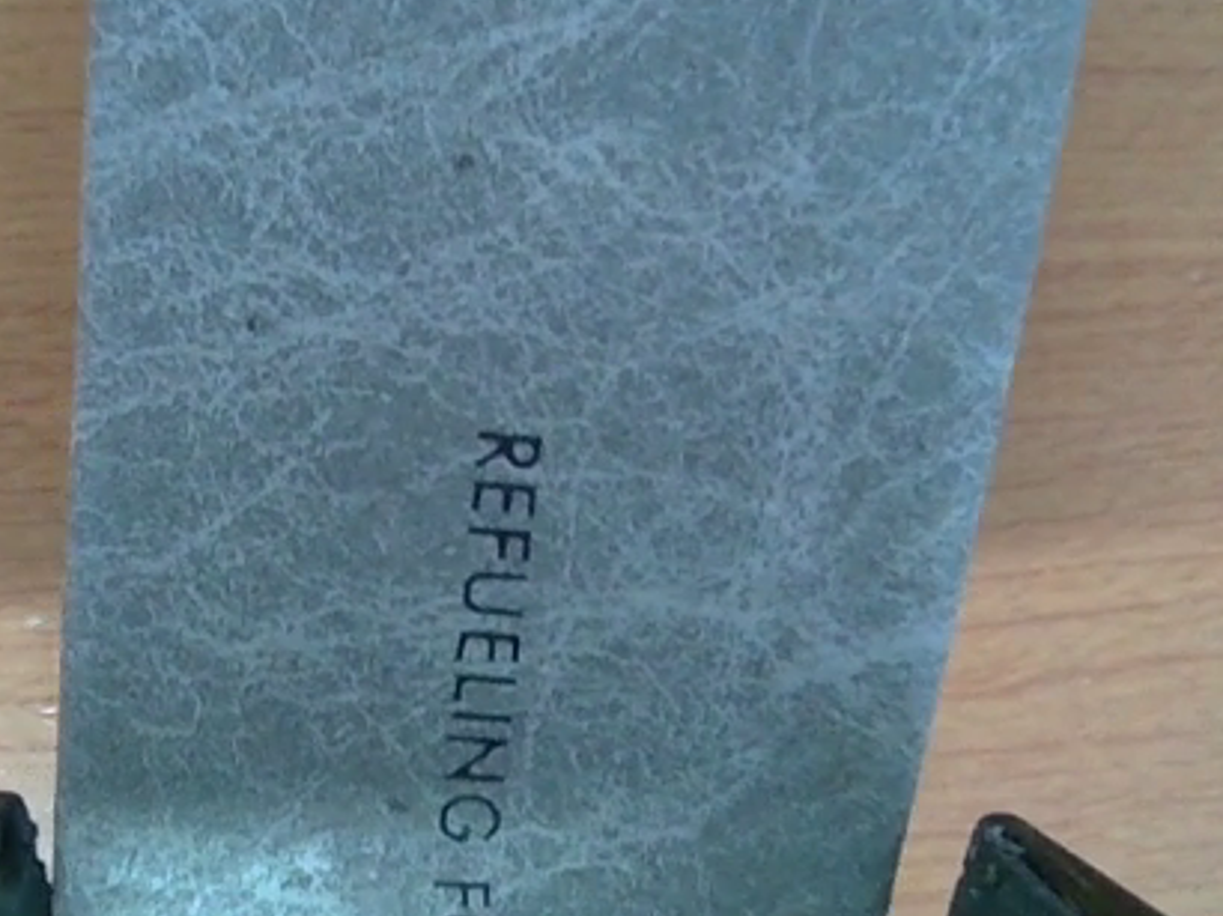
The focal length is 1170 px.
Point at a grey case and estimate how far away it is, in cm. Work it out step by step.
Position in the image: (580, 114)
Edges: (74, 437), (986, 480)
Size in pixels = sqrt((986 - 74)^2 + (480 - 437)^2) = 913 px
Physical size ≈ 6.3 cm
Distance from the camera = focal length * physical size / size in pixels = 1170 * 6.3 / 913 = 8.1 cm
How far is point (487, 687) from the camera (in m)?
0.083
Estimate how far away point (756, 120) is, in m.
0.076
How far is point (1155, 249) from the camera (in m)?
0.116
